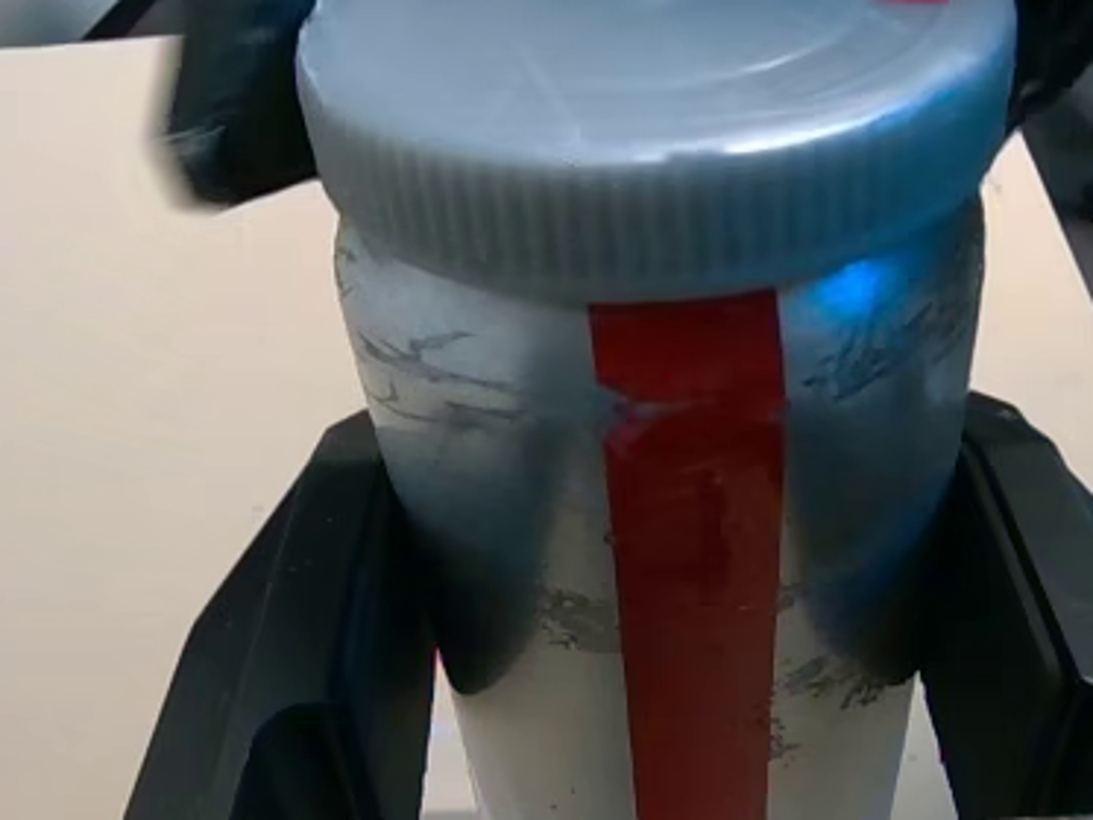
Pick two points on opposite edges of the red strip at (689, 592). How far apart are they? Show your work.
True size ≈ 1.2 cm
Edges: (619, 598), (777, 585)
Size in pixels = √((777 - 619)² + (598 - 585)²) = 159 px
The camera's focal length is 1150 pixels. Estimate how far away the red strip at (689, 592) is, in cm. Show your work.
Depth = focal length · true size / size in pixels = 1150 · 1.2 / 159 = 8.7 cm
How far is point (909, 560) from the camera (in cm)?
9.9
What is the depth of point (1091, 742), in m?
0.081
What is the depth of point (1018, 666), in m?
0.086
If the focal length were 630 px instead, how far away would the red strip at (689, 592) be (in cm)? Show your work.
Depth = focal length · true size / size in pixels = 630 · 1.2 / 159 = 4.8 cm
